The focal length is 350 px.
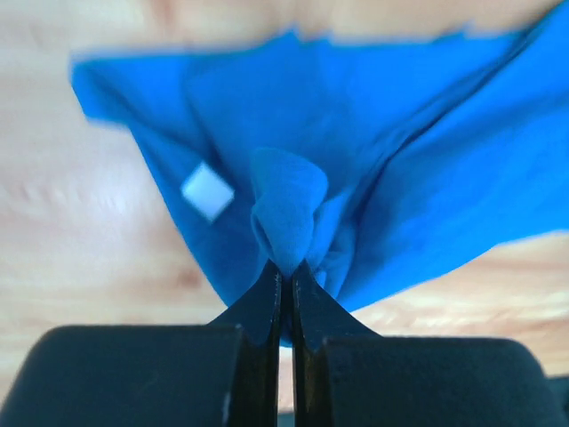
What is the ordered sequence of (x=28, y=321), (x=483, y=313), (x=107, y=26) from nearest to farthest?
(x=107, y=26), (x=28, y=321), (x=483, y=313)

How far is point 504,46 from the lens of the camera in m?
0.264

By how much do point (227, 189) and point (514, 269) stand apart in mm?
281

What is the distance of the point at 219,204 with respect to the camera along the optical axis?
22.1cm

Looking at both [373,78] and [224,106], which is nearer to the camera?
[224,106]

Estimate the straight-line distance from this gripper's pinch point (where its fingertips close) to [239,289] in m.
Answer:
0.074

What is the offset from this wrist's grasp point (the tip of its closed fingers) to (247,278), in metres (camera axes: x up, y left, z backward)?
(-0.018, 0.025, -0.066)

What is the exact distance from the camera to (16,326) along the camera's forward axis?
8.34 inches

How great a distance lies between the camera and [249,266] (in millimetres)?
219

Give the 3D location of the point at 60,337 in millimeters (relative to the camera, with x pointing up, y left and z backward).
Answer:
(-12, 22, -33)

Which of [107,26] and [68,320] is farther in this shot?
[68,320]

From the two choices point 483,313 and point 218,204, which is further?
point 483,313

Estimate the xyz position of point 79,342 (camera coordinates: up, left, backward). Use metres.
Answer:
(-0.012, 0.020, -0.032)

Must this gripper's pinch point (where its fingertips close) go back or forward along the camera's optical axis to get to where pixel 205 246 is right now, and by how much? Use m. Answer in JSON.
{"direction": "forward", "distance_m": 0.076}

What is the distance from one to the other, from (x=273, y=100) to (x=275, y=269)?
14.3 centimetres

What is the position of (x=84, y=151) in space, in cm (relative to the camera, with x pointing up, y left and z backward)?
(3.8, 12.1, -20.3)

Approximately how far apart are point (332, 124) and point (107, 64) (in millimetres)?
144

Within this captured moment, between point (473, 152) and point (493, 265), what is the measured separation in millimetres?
117

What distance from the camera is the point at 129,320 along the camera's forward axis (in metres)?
0.231

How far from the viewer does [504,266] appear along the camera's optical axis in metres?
0.320

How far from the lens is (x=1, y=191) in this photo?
195 millimetres

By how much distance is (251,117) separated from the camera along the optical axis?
22.4 centimetres

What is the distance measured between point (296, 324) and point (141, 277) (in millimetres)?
182

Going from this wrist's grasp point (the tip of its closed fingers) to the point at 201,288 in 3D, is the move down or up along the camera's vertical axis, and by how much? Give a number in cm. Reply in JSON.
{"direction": "down", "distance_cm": 3.0}

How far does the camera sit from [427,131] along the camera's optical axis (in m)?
0.263

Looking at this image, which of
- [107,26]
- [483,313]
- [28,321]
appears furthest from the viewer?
[483,313]

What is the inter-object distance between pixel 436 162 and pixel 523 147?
77 mm
